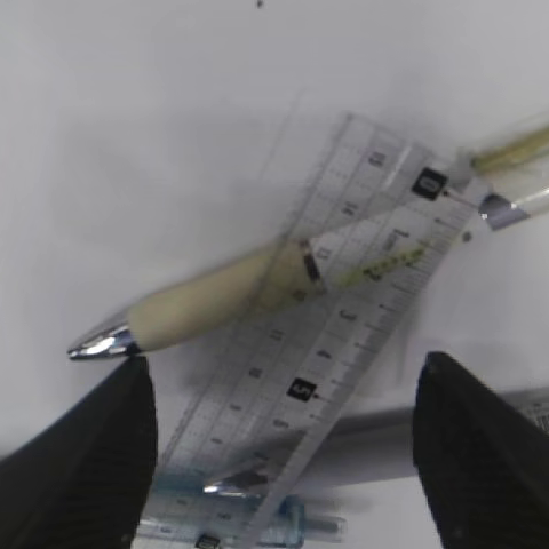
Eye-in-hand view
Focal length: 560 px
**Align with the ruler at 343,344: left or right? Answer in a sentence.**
From the hand's current position, the ruler at 343,344 is to the right.

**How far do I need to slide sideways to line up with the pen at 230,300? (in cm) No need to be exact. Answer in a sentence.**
The arm's lateral step to align the jaws with the pen at 230,300 is 1 centimeter to the left.

